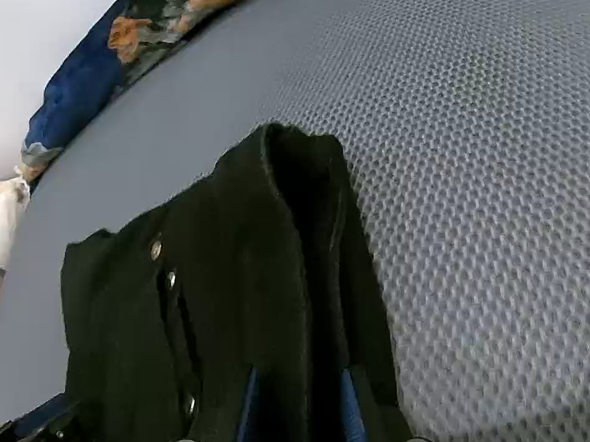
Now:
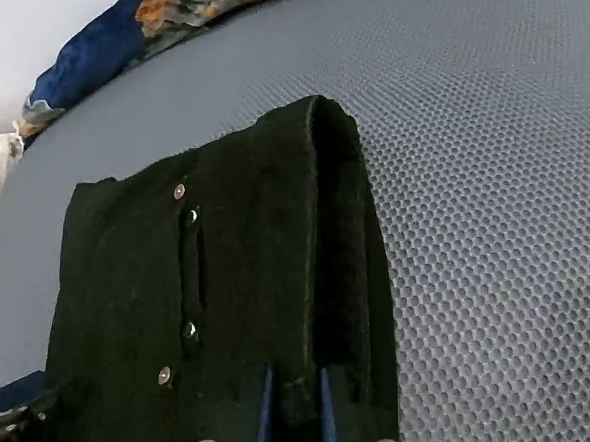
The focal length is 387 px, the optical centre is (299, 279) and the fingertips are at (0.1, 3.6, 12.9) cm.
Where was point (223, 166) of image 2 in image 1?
[194, 220]
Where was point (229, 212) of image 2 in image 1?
[207, 270]
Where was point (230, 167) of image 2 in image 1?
[200, 221]
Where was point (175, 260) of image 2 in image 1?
[160, 320]
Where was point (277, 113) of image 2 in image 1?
[236, 155]
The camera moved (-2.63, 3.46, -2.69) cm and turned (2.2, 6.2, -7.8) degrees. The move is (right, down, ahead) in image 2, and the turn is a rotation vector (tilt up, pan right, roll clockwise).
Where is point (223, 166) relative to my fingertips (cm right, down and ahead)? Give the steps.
Same point in image 1: (194, 220)
Lens distortion: small
Corrected for the turn = (194, 220) rotated by (-2.2, -6.2, 7.8) degrees = (157, 216)
Shift in x = 157 - 223 = -66 px
Pixels from centre = 157 - 299 = -142 px
Depth = (focal length · move right - pixels from centre · move ahead) / shift = (387 · (-2.63) - (-142) · (-2.69)) / (-66) = (-1017.81 - 381.98) / (-66) = -1399.79 / (-66) = 21.2 cm
Right of the camera ≈ -4.3 cm
Down from the camera ≈ -6.5 cm
From the fingertips = (right, down, depth) - fingertips = (-4.3, -6.5, 21.2) - (0.1, 3.6, 12.9) = (-4.4, -10.1, 8.3) cm
Between the fingers? no
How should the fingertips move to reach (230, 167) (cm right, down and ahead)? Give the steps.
Same point in image 1: (200, 221)
Lens distortion: small
Corrected for the turn = (200, 221) rotated by (-2.2, -6.2, 7.8) degrees = (163, 218)
Shift in x = 163 - 230 = -67 px
Pixels from centre = 163 - 299 = -136 px
Depth = (focal length · move right - pixels from centre · move ahead) / shift = (387 · (-2.63) - (-136) · (-2.69)) / (-67) = (-1017.81 - 365.84) / (-67) = -1383.65 / (-67) = 20.7 cm
Right of the camera ≈ -3.8 cm
Down from the camera ≈ -6.2 cm
From the fingertips = (right, down, depth) - fingertips = (-3.8, -6.2, 20.7) - (0.1, 3.6, 12.9) = (-3.9, -9.8, 7.8) cm
Between the fingers? no
